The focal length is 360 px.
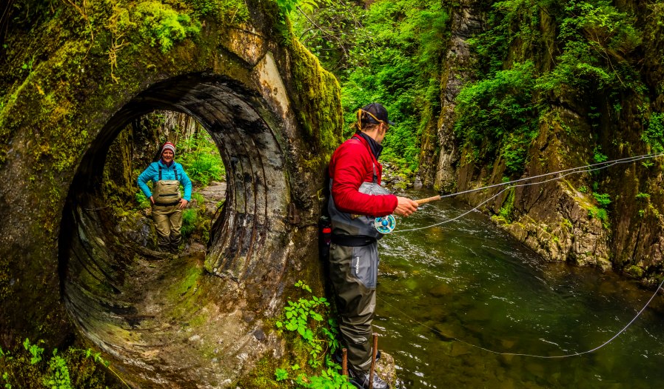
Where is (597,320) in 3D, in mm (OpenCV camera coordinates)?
(4845, 2293, 6460)

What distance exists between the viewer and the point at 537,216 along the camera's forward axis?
10.0 metres

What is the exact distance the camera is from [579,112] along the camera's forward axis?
10241mm

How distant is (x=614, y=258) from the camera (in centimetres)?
847

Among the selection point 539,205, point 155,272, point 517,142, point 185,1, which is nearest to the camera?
point 185,1

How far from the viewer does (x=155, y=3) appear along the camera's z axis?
8.90 ft

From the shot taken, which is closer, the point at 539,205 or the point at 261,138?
the point at 261,138

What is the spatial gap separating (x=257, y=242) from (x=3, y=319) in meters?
2.13

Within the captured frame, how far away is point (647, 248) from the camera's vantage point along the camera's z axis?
25.5 feet

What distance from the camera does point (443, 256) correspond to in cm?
896

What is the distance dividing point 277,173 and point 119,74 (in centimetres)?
166

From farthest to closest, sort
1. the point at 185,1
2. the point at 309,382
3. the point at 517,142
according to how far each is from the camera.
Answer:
the point at 517,142 → the point at 309,382 → the point at 185,1

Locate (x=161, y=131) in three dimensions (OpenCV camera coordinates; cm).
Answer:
(-508, -188, 1109)

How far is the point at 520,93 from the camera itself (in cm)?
1289

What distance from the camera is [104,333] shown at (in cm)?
359

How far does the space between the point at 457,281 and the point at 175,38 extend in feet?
22.7

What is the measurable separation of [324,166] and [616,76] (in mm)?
9202

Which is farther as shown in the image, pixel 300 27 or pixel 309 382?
pixel 300 27

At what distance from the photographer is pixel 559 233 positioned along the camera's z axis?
362 inches

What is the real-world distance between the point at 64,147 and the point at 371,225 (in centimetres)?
249

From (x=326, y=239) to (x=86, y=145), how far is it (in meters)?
2.23

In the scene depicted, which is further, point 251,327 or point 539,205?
point 539,205

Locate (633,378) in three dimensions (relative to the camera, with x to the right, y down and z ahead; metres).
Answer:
(4.23, 2.59, 4.96)
